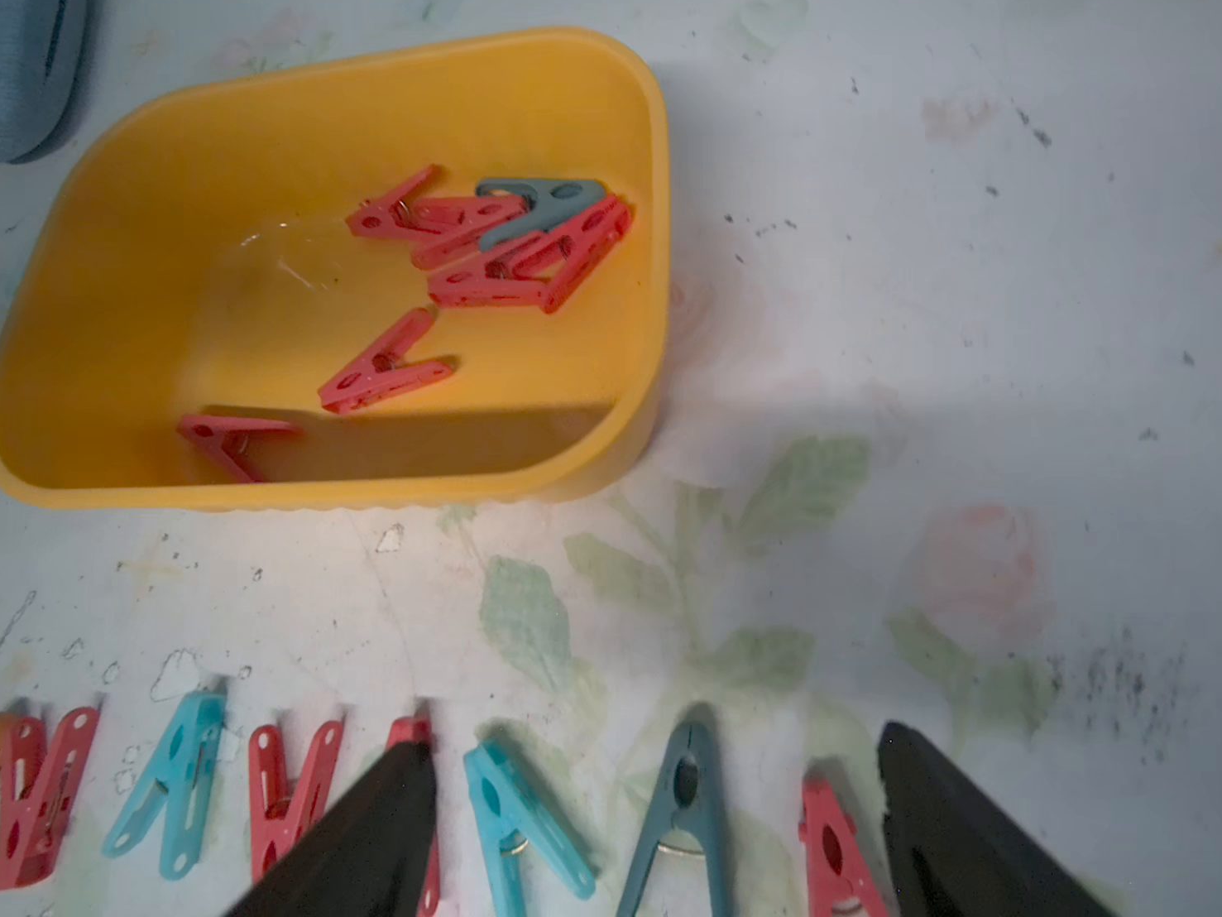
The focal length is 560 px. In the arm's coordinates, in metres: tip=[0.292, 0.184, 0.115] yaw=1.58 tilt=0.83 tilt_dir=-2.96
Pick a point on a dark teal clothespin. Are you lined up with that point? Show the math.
Dark teal clothespin: pixel (686, 801)
Going straight down, the gripper lands at: (698, 707)
Offset right in the image ≈ -0.004 m
Offset up in the image ≈ -0.025 m
Image right, in the arm's axes = (cos(yaw), sin(yaw)) = (cos(1.58), sin(1.58)) = (-0.009, 1.000)
Image up, in the arm's axes = (-sin(yaw), cos(yaw)) = (-1.000, -0.009)
Move = offset right × image right + offset up × image up = -0.004 × (-0.009, 1.000) + (-0.025) × (-1.000, -0.009) = (0.025, -0.004) m
Goal = tip + move = (0.292, 0.184) + (0.025, -0.004) = (0.317, 0.180) m
Length of the move = √(0.025² + (-0.004)²) = 0.025 m
Lined up (within 0.02 m)? 0.025 ≥ 0.02, so no
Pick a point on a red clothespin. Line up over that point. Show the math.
Red clothespin: pixel (40, 780)
Going straight down, the gripper lands at: (698, 707)
Offset right in the image ≈ -0.247 m
Offset up in the image ≈ -0.029 m
Image right, in the arm's axes = (cos(yaw), sin(yaw)) = (cos(1.58), sin(1.58)) = (-0.009, 1.000)
Image up, in the arm's axes = (-sin(yaw), cos(yaw)) = (-1.000, -0.009)
Move = offset right × image right + offset up × image up = -0.247 × (-0.009, 1.000) + (-0.029) × (-1.000, -0.009) = (0.031, -0.247) m
Goal = tip + move = (0.292, 0.184) + (0.031, -0.247) = (0.323, -0.063) m
Length of the move = √(0.031² + (-0.247)²) = 0.249 m
Lined up already (within 0.02 m)? 0.249 ≥ 0.02, so no
